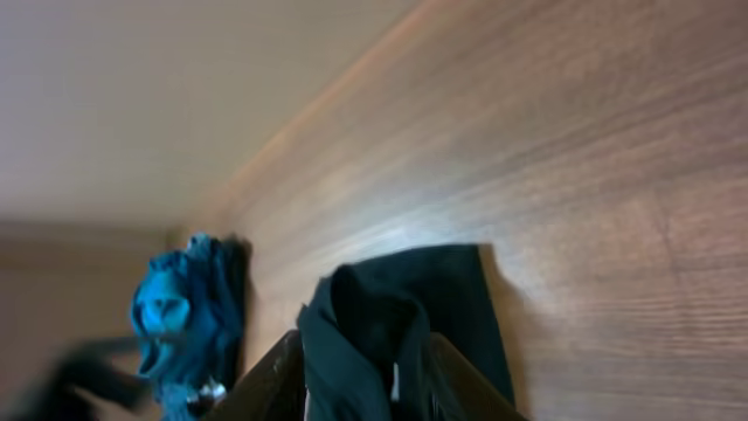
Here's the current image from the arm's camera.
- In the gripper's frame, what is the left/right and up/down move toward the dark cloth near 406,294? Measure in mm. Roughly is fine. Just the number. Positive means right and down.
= 32, 150
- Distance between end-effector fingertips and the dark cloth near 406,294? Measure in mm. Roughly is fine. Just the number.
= 269
